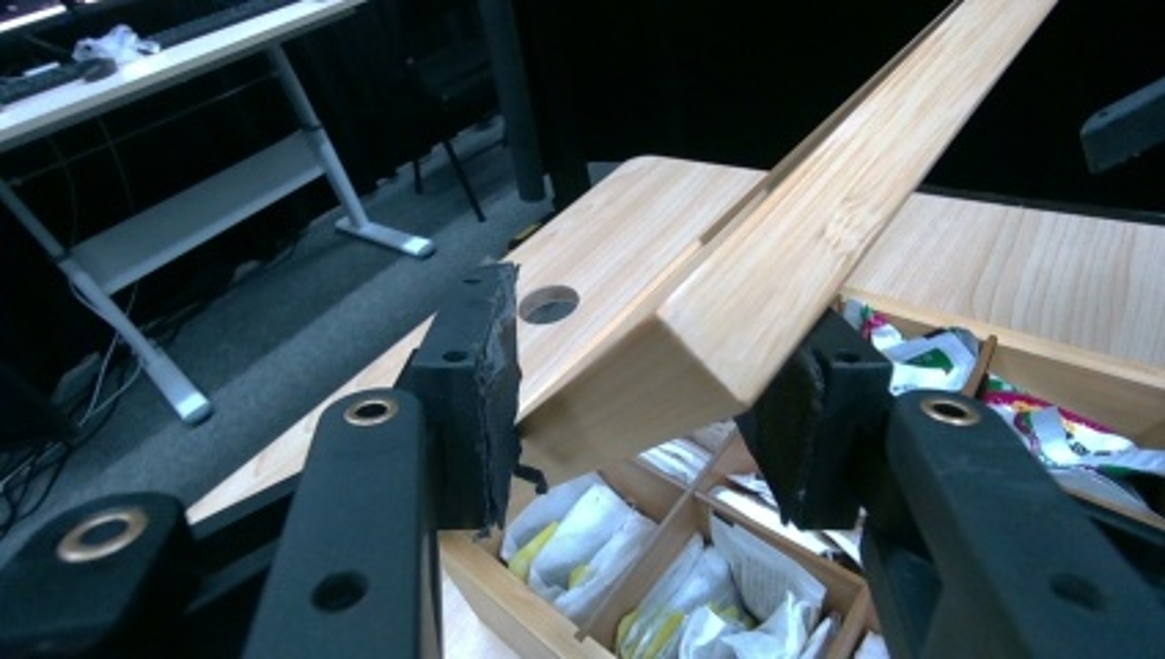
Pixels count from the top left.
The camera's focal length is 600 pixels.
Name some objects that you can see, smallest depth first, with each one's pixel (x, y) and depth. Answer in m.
tea bag packet: [762, 575], 0.223 m
tea bag packet: [592, 580], 0.227 m
tea bag packet: [1078, 451], 0.230 m
tea bag packet: [699, 577], 0.235 m
tea bag packet: [743, 503], 0.239 m
tea bag packet: [682, 459], 0.265 m
tea bag packet: [523, 539], 0.265 m
tea bag packet: [597, 514], 0.269 m
tea bag packet: [946, 358], 0.270 m
wooden compartment box: [1072, 306], 0.369 m
white desk: [130, 251], 1.612 m
black chair: [449, 70], 1.911 m

